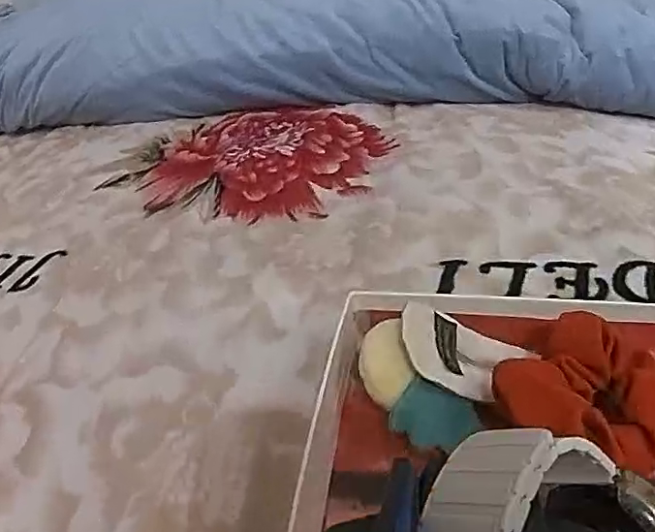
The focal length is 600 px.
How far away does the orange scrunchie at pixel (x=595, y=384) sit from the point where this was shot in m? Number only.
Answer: 0.247
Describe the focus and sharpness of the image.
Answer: The image is somewhat soft, with fine details slightly smeared.
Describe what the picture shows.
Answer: A white-rimmed tray holding an orange-red scrunchie, a pale watch-like band and other small items sits on a floral bedsheet, with a bunched light blue quilt behind it.
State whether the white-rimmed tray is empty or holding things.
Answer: Holding several items
